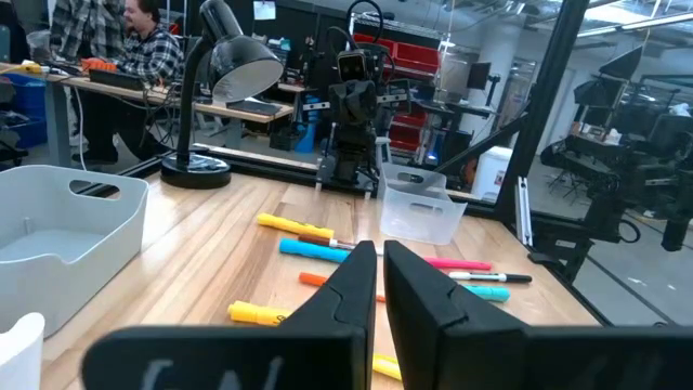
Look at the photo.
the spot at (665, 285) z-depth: 8.9 feet.
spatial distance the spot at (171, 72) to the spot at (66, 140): 3.1 feet.
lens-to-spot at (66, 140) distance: 7.9 feet.
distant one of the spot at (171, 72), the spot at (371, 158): The spot at (171, 72).
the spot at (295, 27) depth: 14.6 feet.
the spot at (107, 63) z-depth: 6.8 feet.
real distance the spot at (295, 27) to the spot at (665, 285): 15.1 feet.
